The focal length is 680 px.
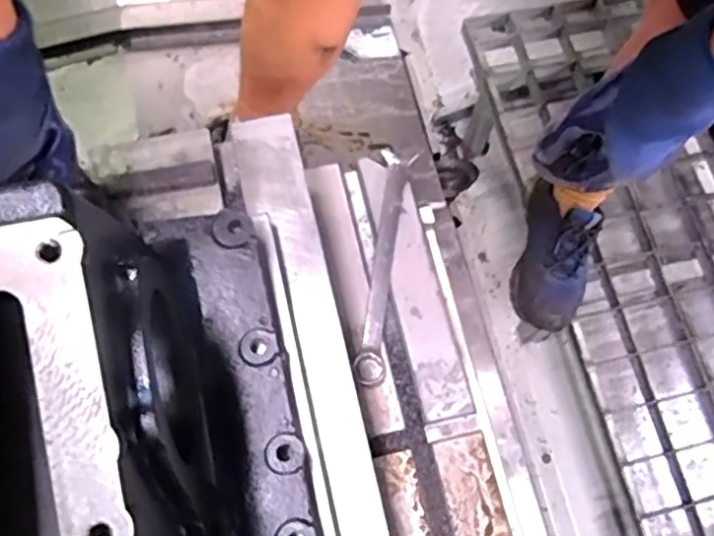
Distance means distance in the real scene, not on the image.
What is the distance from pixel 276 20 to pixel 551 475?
0.90 metres

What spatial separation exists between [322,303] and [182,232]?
13.2cm

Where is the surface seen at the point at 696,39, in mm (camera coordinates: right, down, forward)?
(211, -142, 420)

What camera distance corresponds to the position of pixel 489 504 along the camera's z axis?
25.20 inches

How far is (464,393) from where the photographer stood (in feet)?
2.21

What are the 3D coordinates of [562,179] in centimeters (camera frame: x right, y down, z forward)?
(15.7, -6.7, 51.5)

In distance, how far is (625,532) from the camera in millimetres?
1125

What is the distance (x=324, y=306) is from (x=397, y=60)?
544 millimetres

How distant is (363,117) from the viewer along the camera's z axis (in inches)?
37.32

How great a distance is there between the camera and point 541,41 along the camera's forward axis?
1.11 metres

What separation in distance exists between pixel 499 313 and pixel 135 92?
0.73 m

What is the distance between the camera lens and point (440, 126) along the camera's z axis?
135.7 cm

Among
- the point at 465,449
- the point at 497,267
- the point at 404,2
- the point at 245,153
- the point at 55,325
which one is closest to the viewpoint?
the point at 55,325

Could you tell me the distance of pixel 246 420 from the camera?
0.46 metres

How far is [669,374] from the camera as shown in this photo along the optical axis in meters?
1.14

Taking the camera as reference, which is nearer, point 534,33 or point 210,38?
point 210,38

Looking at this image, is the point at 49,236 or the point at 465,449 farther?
the point at 465,449

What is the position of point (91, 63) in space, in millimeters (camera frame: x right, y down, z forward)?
(-357, -275, 906)

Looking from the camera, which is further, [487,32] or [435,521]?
[487,32]

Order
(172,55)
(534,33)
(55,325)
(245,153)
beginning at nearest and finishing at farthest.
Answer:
1. (55,325)
2. (245,153)
3. (172,55)
4. (534,33)

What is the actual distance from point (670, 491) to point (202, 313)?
0.97 m

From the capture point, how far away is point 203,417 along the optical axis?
45.2 centimetres

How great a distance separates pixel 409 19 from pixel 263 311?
1126 millimetres
